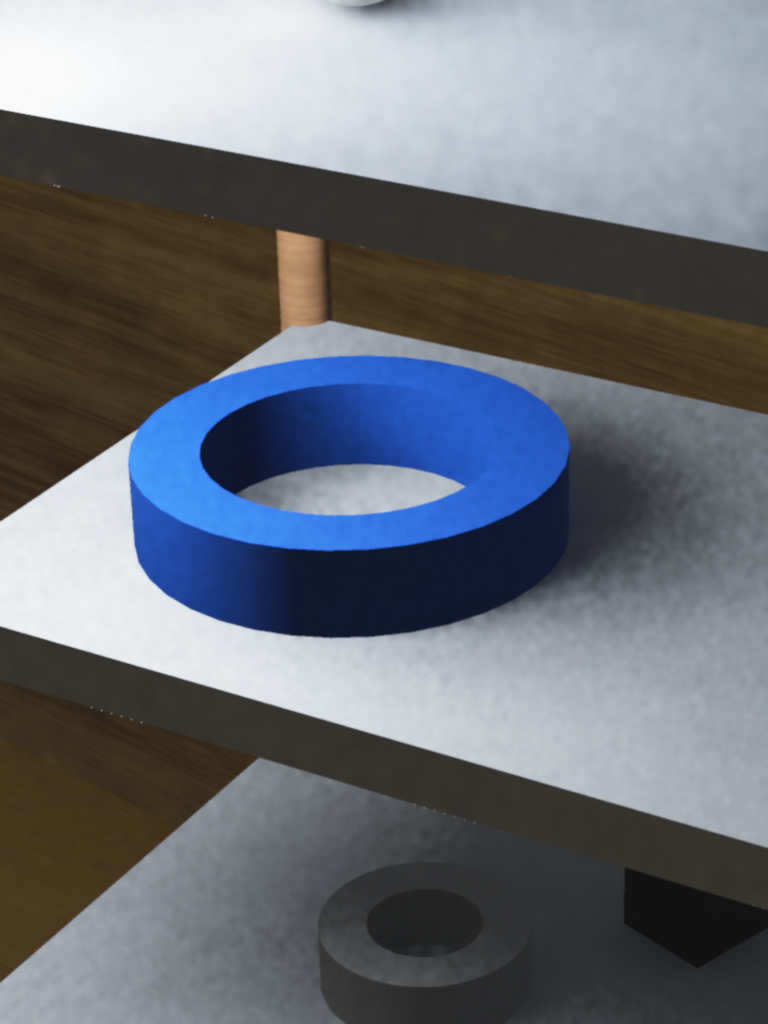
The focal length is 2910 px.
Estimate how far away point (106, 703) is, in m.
0.704
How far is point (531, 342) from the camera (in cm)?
142.5
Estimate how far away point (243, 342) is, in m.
1.569
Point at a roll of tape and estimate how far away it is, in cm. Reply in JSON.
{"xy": [350, 555], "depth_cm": 69.2}
